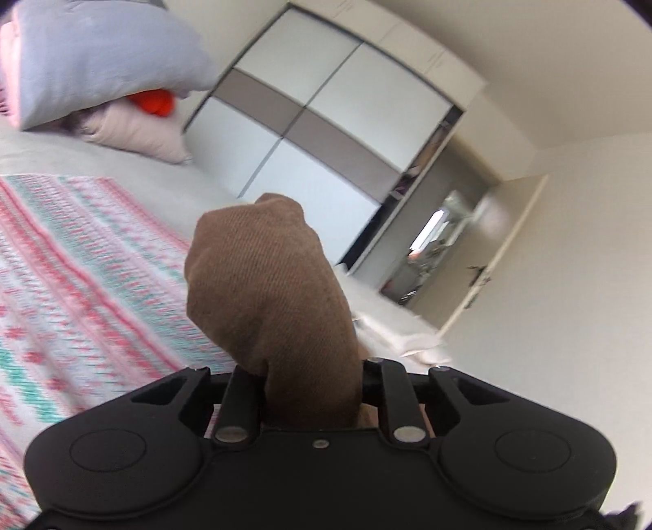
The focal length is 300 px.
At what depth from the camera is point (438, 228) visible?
3860mm

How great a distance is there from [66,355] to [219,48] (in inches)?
90.63

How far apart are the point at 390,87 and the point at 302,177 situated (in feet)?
3.231

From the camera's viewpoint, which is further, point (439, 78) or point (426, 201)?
point (426, 201)

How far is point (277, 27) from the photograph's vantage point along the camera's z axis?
180.9cm

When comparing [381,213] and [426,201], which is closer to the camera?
[381,213]

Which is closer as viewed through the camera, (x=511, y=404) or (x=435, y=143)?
(x=511, y=404)

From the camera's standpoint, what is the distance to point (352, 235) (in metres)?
2.116

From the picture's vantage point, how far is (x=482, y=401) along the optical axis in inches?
3.04

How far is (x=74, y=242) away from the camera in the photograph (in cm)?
28.4

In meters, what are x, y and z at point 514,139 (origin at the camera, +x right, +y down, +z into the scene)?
(1.903, -1.340, 2.273)

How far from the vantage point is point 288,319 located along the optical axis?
8.4 centimetres

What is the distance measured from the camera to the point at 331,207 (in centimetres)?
207.6

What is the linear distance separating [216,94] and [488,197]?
8.633ft

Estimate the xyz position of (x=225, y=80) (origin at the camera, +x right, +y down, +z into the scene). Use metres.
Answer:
(-0.727, -1.527, 1.912)

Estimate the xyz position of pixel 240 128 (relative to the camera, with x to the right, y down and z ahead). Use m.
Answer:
(-0.579, -1.088, 1.985)

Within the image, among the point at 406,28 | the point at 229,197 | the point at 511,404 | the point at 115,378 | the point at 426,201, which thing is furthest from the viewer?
the point at 426,201

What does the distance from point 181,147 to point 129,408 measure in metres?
1.281

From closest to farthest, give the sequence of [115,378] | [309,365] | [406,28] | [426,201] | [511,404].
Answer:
[511,404]
[309,365]
[115,378]
[406,28]
[426,201]

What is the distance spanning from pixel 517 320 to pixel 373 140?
1541mm

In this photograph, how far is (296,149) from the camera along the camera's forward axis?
2.001 metres

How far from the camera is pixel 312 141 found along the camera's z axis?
1.988m

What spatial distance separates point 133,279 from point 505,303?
6.603 feet
